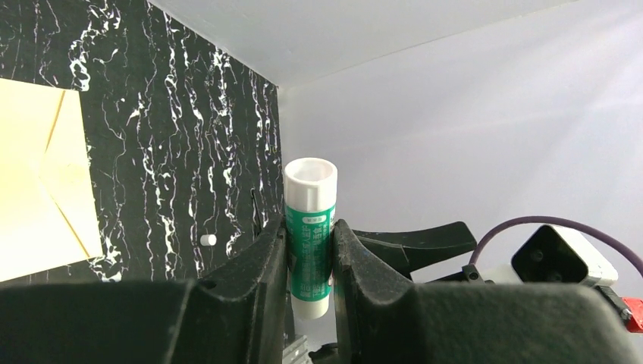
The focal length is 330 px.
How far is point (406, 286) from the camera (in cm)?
7.5
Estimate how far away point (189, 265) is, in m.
0.570
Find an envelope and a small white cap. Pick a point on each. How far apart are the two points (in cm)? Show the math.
Envelope: pixel (50, 236), depth: about 38.2 cm
Small white cap: pixel (208, 239), depth: about 59.6 cm
Difference in the image plane: about 12.5 cm
Depth difference = 59.6 - 38.2 = 21.4 cm
Total distance = sqrt(difference in the image plane^2 + depth difference^2) = sqrt(12.5^2 + 21.4^2) = 24.8 cm
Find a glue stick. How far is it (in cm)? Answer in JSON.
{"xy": [308, 172], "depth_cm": 12.0}
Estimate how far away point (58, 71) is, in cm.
41.6
